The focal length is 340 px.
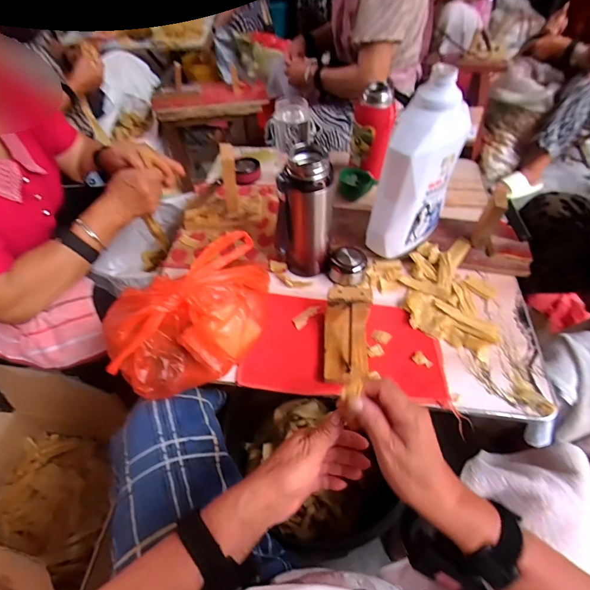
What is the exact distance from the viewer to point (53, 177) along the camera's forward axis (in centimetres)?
69.8

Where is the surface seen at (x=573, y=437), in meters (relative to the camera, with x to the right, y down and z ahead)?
(0.476, 0.244, 0.585)

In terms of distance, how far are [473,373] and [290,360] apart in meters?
0.256

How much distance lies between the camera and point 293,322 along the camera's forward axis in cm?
52.5

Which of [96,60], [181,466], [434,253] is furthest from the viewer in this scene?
[96,60]

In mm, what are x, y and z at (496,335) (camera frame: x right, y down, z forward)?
(299, 60, 509)

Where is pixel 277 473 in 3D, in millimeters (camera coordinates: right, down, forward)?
(-16, 169, 324)

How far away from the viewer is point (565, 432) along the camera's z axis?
0.585 m

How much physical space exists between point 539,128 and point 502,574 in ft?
4.563

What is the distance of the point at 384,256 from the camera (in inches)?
22.80

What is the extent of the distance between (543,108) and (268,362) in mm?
1298

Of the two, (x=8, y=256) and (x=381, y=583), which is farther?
(x=8, y=256)

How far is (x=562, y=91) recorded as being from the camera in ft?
3.539

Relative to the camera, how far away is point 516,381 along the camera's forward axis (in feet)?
1.537

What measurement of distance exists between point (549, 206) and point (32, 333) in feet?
3.179

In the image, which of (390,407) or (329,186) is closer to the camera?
(390,407)

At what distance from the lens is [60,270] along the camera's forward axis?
1.805 feet

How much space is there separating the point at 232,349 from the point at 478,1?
6.002 feet

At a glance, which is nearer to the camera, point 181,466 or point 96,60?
point 181,466

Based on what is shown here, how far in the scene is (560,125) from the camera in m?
1.137

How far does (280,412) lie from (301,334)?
0.307 m

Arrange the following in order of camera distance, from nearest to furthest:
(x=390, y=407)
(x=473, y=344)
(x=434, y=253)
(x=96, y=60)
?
1. (x=390, y=407)
2. (x=473, y=344)
3. (x=434, y=253)
4. (x=96, y=60)

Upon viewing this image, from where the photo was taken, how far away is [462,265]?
582 millimetres
